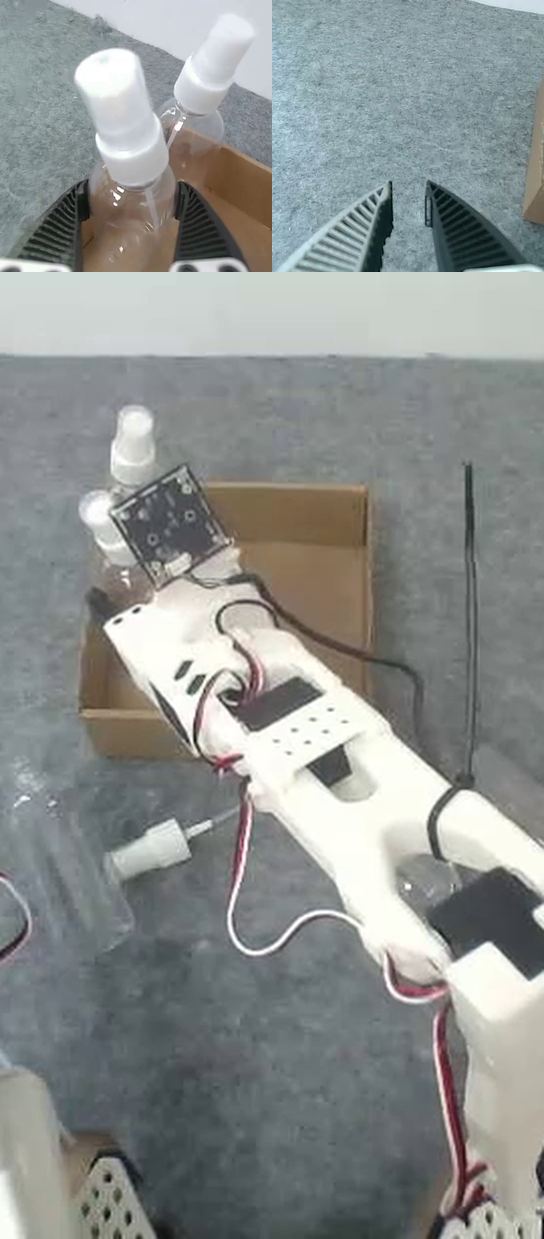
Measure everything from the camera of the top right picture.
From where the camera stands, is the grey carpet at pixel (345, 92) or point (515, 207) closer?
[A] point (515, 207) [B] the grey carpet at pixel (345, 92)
A
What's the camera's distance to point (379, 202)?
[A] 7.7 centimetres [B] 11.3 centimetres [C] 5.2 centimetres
B
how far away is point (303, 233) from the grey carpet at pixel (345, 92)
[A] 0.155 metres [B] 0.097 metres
A
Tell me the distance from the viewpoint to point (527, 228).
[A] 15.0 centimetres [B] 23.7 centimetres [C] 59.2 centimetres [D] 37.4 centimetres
B
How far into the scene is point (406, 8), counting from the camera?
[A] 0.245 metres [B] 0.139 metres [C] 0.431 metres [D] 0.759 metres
C
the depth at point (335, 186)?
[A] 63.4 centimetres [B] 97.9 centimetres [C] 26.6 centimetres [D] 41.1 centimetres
C
